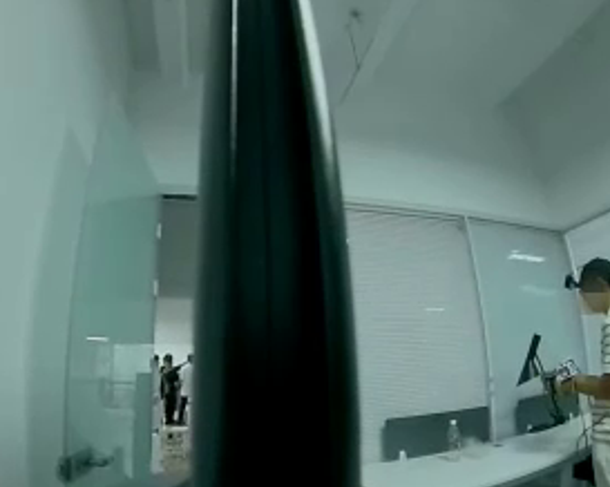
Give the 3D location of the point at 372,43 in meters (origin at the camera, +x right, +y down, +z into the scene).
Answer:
(0.494, -1.401, 2.268)

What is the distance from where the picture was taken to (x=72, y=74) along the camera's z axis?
1136mm

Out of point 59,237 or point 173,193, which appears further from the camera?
point 173,193

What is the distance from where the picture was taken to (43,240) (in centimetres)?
93.1

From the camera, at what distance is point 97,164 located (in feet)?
3.141

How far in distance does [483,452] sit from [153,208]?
92.19 inches

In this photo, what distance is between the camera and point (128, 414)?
3.606ft

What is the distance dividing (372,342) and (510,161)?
221.0cm

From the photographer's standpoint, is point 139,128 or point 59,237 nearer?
point 59,237

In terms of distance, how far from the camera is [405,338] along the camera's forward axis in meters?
1.990

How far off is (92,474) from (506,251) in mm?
2893

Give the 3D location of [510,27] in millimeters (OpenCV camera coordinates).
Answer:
(1617, -1691, 2318)

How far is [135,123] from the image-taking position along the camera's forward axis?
2015 millimetres

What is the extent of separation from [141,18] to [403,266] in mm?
2328

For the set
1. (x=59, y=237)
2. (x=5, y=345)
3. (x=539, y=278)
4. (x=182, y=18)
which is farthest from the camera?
(x=539, y=278)

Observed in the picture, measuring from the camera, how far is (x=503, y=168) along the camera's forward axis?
9.331ft

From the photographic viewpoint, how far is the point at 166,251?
196.0cm

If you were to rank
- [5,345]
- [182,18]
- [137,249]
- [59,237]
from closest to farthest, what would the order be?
[5,345], [59,237], [137,249], [182,18]

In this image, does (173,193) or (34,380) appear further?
(173,193)

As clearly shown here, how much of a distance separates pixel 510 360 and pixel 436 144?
171.5cm

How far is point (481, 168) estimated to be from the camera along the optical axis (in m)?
2.746

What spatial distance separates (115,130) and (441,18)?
2.403 metres

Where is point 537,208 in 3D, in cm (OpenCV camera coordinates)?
(206.0, -35.3, 281.0)
